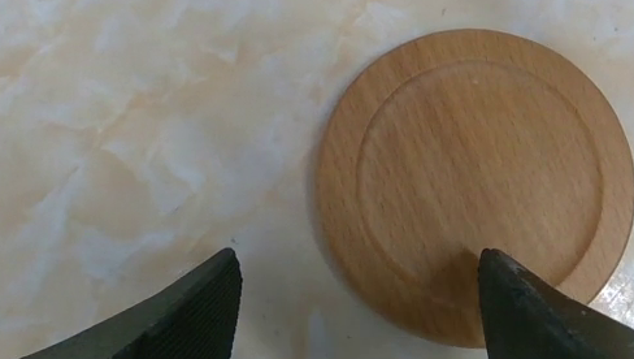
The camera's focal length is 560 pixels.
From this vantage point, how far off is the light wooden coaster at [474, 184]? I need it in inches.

6.1

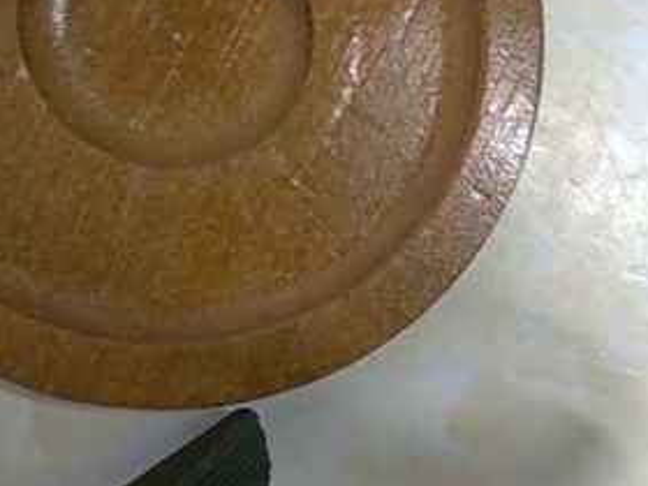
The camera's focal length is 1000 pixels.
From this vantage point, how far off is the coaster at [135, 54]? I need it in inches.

6.0

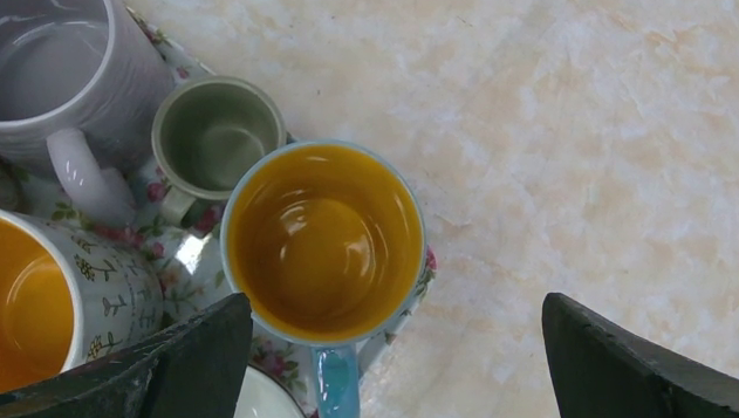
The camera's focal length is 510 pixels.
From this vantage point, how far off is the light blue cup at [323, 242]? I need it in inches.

12.2

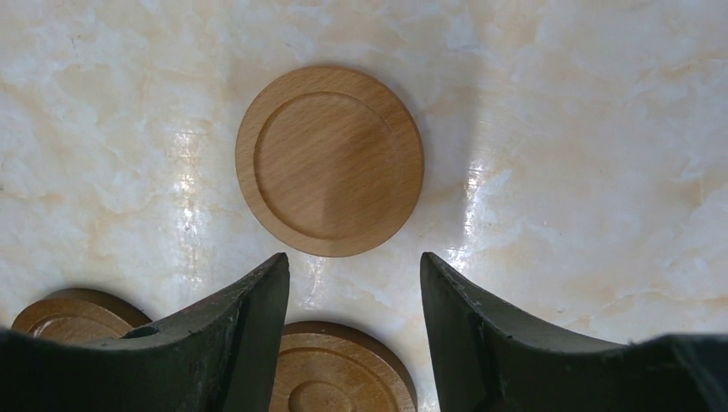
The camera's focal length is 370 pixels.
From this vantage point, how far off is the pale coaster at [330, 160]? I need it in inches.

6.8

